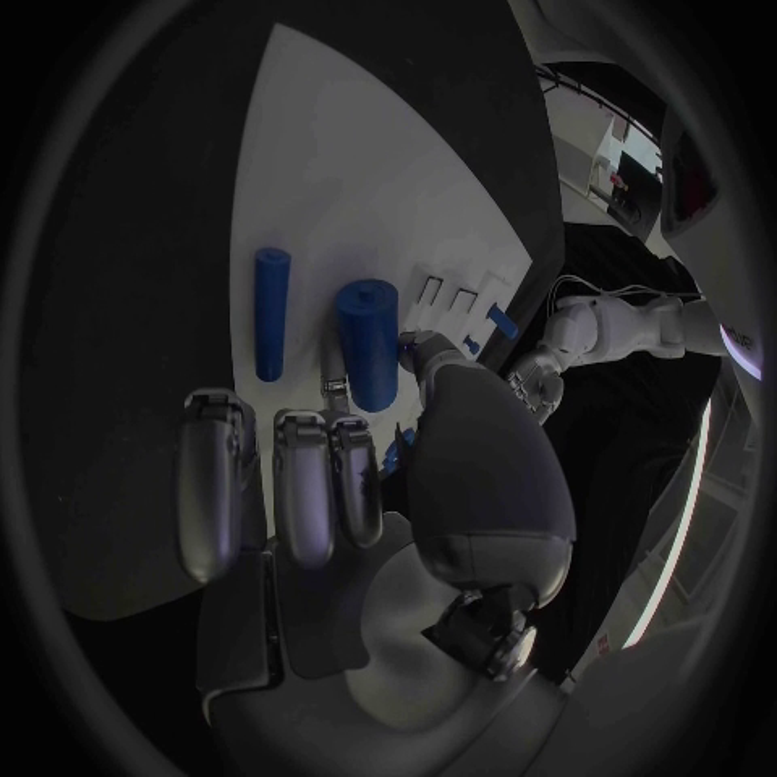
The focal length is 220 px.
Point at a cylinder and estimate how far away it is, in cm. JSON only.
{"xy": [271, 266], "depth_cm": 6.9}
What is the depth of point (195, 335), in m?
0.08
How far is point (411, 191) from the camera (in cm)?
10.1
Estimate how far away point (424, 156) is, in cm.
9.1
